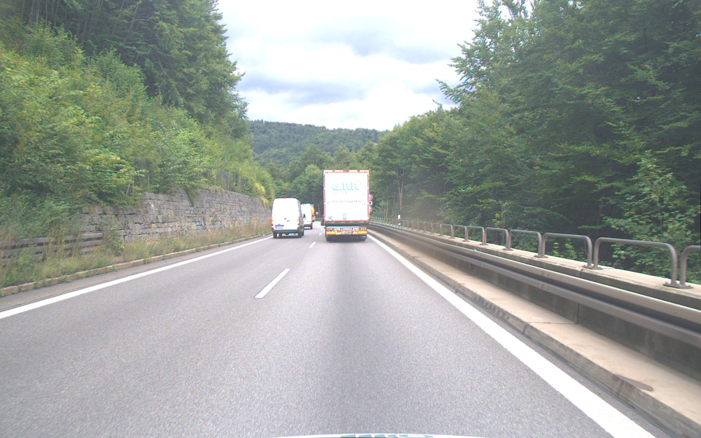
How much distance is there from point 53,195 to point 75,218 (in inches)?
36.7

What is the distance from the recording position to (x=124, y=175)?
2067 cm

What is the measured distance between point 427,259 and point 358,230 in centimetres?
1406

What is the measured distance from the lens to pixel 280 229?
39.2m

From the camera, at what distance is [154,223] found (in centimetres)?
2305

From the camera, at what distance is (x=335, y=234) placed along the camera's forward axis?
32338mm

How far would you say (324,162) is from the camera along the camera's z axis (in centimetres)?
3204

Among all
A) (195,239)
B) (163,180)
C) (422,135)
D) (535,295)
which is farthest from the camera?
(422,135)

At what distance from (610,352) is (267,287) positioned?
25.3ft

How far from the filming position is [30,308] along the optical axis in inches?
370

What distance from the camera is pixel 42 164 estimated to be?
14412 millimetres

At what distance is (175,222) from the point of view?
26.0 meters

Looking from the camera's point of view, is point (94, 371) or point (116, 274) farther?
point (116, 274)

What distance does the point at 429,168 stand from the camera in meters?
51.4

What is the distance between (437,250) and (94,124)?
11797 millimetres

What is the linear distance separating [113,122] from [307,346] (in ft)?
55.3

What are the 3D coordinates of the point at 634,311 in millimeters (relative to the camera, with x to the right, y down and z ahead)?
(2858, 940, 6071)

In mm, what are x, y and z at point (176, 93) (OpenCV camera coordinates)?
(-12805, -8282, 41966)

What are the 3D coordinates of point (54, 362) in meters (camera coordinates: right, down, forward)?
(-3.03, 1.41, 5.93)

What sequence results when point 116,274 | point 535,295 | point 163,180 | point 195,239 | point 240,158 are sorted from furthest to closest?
point 240,158, point 163,180, point 195,239, point 116,274, point 535,295

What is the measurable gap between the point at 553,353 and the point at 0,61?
1040cm

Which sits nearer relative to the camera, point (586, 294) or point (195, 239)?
point (586, 294)

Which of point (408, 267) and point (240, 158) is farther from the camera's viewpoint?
point (240, 158)
